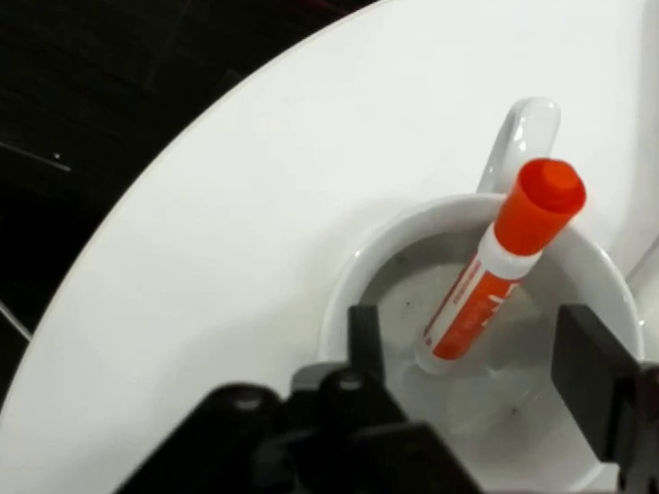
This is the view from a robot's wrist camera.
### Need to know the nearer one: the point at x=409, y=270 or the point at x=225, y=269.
the point at x=409, y=270

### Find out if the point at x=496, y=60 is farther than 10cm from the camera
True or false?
true

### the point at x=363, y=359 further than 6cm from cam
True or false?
true

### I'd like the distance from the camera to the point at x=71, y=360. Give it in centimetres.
28.5cm

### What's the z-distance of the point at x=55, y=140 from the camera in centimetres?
106.7cm

